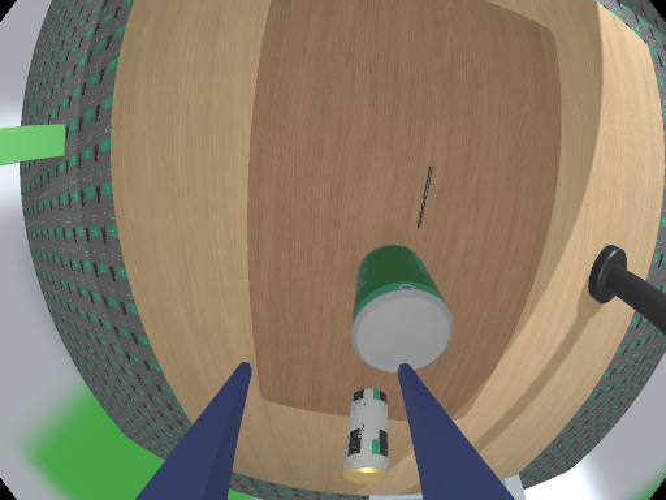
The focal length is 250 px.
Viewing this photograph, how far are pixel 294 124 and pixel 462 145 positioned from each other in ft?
0.56

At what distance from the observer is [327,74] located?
0.684 feet

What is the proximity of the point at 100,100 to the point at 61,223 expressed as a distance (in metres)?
1.25

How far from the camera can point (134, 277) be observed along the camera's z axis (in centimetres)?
32.4

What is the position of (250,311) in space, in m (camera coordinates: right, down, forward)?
(-0.107, 0.080, 0.305)

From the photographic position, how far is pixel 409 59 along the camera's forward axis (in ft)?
0.63

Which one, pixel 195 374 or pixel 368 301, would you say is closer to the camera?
pixel 368 301

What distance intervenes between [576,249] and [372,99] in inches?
12.67

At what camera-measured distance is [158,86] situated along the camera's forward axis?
0.743 feet

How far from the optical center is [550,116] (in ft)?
0.59

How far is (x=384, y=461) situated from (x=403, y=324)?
19.5 cm

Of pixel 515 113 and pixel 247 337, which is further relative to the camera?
pixel 247 337

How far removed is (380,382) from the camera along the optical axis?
12.37 inches

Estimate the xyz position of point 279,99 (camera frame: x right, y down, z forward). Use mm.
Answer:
(-55, -154, 222)

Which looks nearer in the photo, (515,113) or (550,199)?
(515,113)

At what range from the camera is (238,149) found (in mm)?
244

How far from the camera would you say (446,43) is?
17.9 cm

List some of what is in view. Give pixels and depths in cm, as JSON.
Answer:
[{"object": "can", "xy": [398, 311], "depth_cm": 15.4}]
